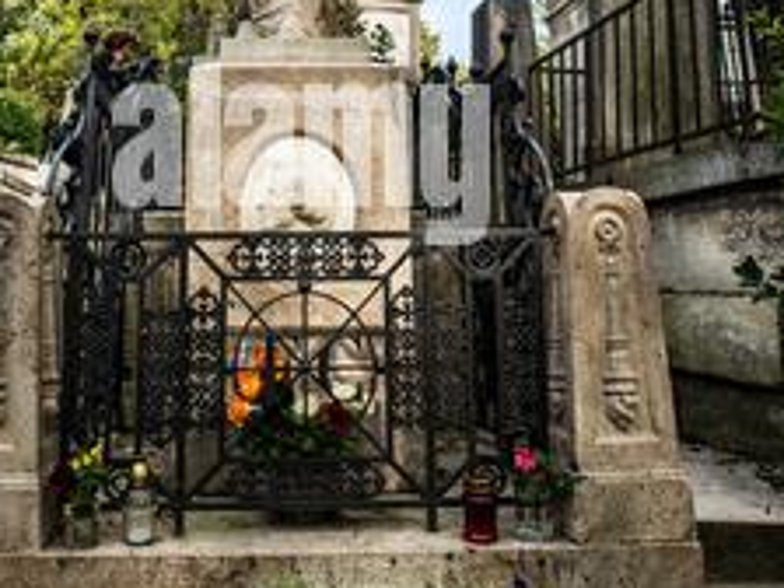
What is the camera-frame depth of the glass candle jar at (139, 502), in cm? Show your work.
Opposite edges: (140, 459), (139, 547)
Physical size parallel to the image plane: about 32.4 cm
Size in the image = sqrt((140 - 139)^2 + (547 - 459)^2) = 88 px
Focal length: about 820 px
Depth = focal length * physical size / size in the image = 820 * 32.4 / 88 = 301.9 cm
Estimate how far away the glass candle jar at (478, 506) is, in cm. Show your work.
Opposite edges: (480, 466), (479, 546)
Physical size parallel to the image plane: about 29.6 cm
Size in the image = sqrt((480 - 479)^2 + (546 - 466)^2) = 80 px
Depth = focal length * physical size / size in the image = 820 * 29.6 / 80 = 303.4 cm
